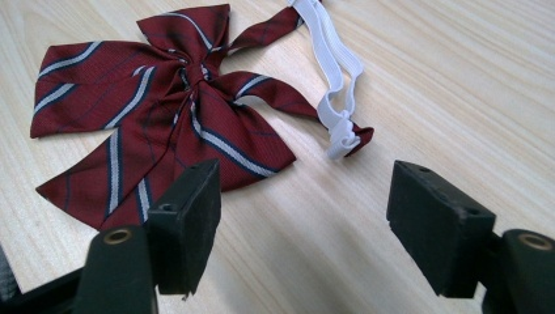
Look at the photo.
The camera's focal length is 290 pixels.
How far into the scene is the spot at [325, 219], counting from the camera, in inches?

The depth is 5.2 in.

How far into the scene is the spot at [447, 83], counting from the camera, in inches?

The depth is 6.4 in.

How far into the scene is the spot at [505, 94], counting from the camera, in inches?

The depth is 6.2 in.

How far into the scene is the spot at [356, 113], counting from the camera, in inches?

The depth is 6.1 in.

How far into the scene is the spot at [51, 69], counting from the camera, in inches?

The depth is 6.4 in.

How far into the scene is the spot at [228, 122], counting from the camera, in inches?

The depth is 5.5 in.

